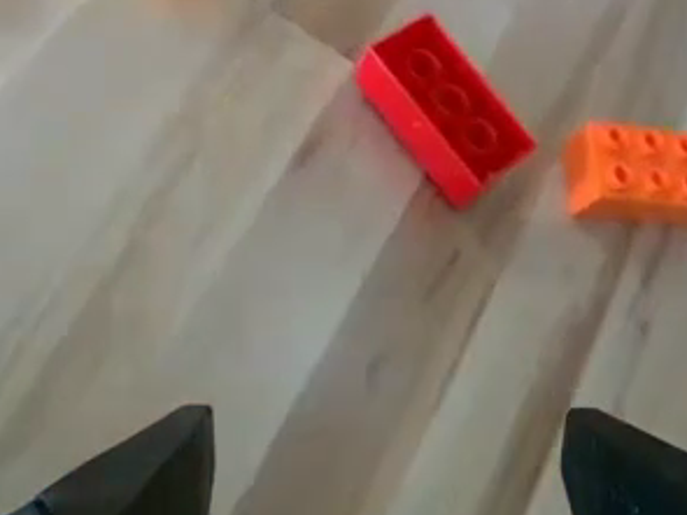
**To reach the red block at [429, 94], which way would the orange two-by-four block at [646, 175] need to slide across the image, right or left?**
left

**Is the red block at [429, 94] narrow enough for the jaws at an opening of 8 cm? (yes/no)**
Yes.

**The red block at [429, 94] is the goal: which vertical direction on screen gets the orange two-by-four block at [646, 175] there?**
up

